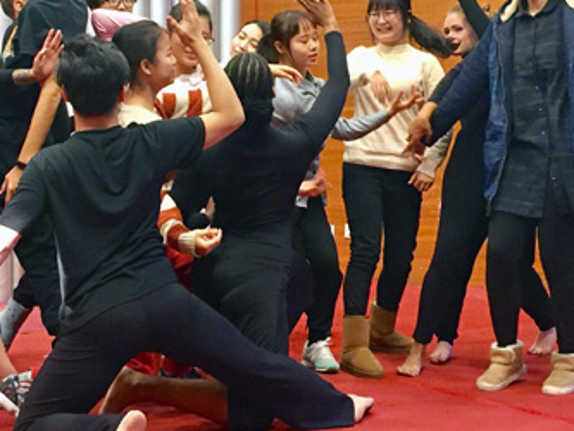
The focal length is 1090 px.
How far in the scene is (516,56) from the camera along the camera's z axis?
3.32 metres

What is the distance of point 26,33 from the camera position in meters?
2.98

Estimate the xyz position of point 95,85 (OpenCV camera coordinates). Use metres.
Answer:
(-0.41, -0.28, 2.34)

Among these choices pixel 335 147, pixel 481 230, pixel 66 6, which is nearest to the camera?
pixel 66 6

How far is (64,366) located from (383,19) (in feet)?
6.45

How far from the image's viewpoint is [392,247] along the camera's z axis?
3.78 meters

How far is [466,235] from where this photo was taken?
3.52 meters

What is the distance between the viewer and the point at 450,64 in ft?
18.8

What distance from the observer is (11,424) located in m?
2.81

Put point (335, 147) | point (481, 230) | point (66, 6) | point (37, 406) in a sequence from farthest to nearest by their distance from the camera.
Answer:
1. point (335, 147)
2. point (481, 230)
3. point (66, 6)
4. point (37, 406)

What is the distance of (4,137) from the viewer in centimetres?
311

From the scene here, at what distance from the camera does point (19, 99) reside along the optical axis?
3.11 meters

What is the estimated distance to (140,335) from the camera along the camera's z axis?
7.66 feet

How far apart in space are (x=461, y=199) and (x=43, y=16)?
145cm

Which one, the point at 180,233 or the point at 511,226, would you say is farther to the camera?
the point at 511,226

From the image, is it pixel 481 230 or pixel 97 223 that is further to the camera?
pixel 481 230

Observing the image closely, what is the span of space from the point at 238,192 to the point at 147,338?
588 millimetres

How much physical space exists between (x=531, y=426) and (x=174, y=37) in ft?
5.18

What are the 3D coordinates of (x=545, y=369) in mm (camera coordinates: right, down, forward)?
(845, 503, 3652)

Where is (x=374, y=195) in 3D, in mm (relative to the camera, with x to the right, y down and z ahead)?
(299, -68, 3736)

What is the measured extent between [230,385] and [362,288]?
1.07 meters

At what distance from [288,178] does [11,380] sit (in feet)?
2.87

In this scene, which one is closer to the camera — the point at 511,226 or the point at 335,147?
the point at 511,226
